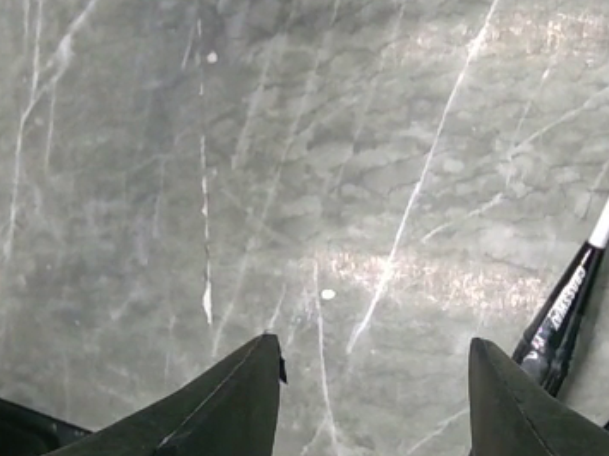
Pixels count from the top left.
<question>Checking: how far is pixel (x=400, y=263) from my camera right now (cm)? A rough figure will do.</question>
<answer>33 cm</answer>
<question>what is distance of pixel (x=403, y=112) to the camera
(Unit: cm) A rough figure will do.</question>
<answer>32 cm</answer>
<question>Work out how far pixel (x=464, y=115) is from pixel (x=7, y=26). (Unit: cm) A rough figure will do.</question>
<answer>33 cm</answer>
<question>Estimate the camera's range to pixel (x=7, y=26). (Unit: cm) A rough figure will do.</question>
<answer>48 cm</answer>
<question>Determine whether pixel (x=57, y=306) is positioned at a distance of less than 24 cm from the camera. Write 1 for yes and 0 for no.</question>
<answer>0</answer>
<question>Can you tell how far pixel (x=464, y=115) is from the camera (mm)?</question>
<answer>299 mm</answer>
